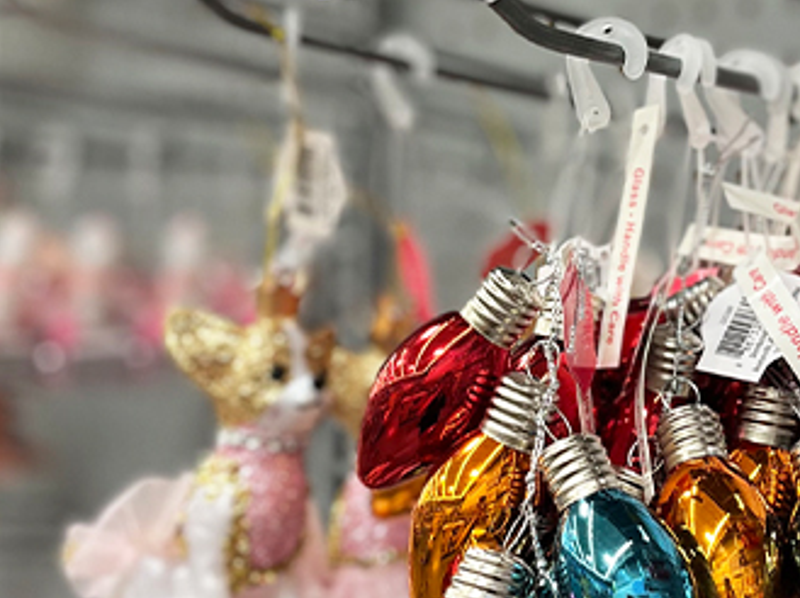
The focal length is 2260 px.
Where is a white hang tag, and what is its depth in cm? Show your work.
Location: (628, 229)
Edge pixels: (606, 365), (650, 105)
Size in pixels = sqrt((650 - 606)**2 + (365 - 105)**2) = 264 px
Actual size ~ 6.8 cm
Depth = focal length * actual size / size in pixels = 2260 * 6.8 / 264 = 58.2 cm
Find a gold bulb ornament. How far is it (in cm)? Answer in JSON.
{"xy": [720, 540], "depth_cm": 54.1}
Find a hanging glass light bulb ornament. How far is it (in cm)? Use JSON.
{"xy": [623, 579], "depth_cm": 52.4}
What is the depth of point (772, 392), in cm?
58.5
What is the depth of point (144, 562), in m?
0.71
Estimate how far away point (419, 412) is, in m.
0.57
